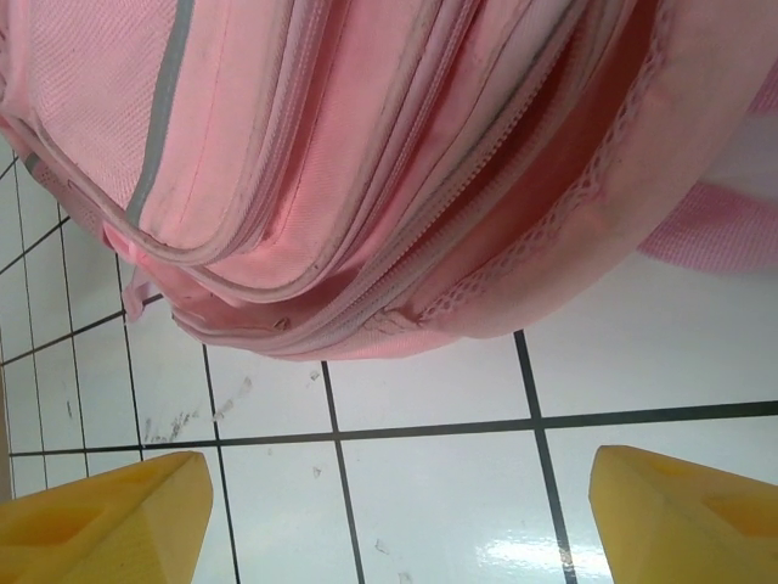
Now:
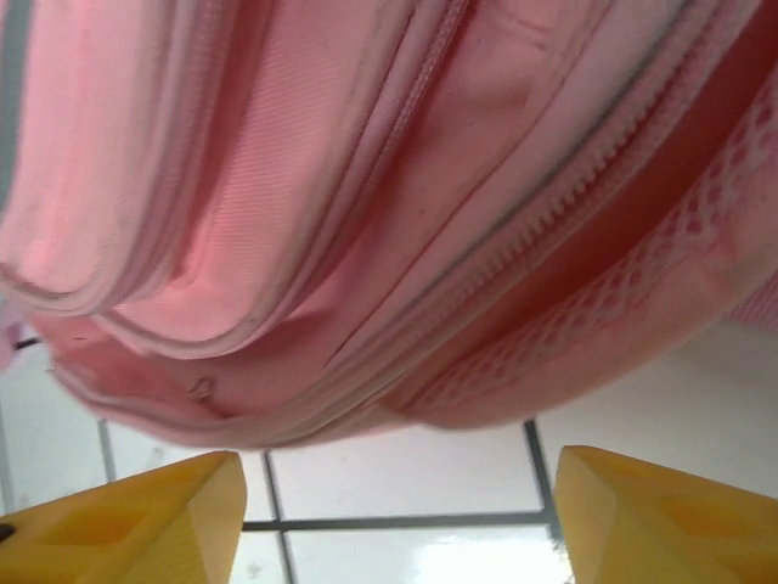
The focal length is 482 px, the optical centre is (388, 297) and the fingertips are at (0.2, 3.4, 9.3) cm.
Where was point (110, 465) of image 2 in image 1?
[211, 396]
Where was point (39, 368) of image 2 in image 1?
[163, 316]
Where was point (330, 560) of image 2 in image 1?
[373, 462]
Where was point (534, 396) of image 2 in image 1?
[496, 303]
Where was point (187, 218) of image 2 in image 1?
[278, 193]
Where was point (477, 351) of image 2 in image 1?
[468, 275]
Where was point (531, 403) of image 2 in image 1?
[495, 306]
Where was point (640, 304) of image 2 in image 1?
[554, 236]
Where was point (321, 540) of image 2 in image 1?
[368, 446]
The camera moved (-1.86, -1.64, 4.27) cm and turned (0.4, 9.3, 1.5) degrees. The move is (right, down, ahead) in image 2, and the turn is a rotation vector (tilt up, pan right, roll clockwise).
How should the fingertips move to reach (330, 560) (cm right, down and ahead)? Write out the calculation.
In image 1: (373, 462)
Lens distortion: small
With the camera's turn undone = (373, 462) rotated by (-0.4, -9.3, -1.5) degrees = (298, 470)
Shift in y = 470 - 560 = -90 px
Pixels from centre = 470 - 297 = 173 px
Depth = (focal length × move down - pixels from centre × move ahead) / shift = (482 × (-1.64) - 173 × 4.27) / (-90) = (-790.48 - 738.71) / (-90) = -1529.19 / (-90) = 17.0 cm
Right of the camera = (x - centre x) × depth / focal length = (330 - 388) × 17.0 / 482 = -2.0 cm
Down from the camera = (y - centre y) × depth / focal length = (560 - 297) × 17.0 / 482 = 9.3 cm
From the fingertips = (right, down, depth) - fingertips = (-2.0, 9.3, 17.0) - (0.2, 3.4, 9.3) = (-2.2, 5.9, 7.7) cm
Would the fingertips close on that exact spot? no
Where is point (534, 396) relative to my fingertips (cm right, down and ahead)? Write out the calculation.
In image 1: (496, 303)
Lens distortion: small
With the camera's turn undone = (496, 303) rotated by (-0.4, -9.3, -1.5) degrees = (416, 304)
Shift in x = 416 - 534 = -118 px
Pixels from centre = 416 - 388 = 28 px
Depth = (focal length × move right - pixels from centre × move ahead) / shift = (482 × (-1.86) - 28 × 4.27) / (-118) = (-896.52 - 119.56) / (-118) = -1016.08 / (-118) = 8.6 cm
Right of the camera = (x - centre x) × depth / focal length = (534 - 388) × 8.6 / 482 = 2.6 cm
Down from the camera = (y - centre y) × depth / focal length = (396 - 297) × 8.6 / 482 = 1.8 cm
From the fingertips = (right, down, depth) - fingertips = (2.6, 1.8, 8.6) - (0.2, 3.4, 9.3) = (2.4, -1.6, -0.7) cm
Would the fingertips close on that exact spot? maybe
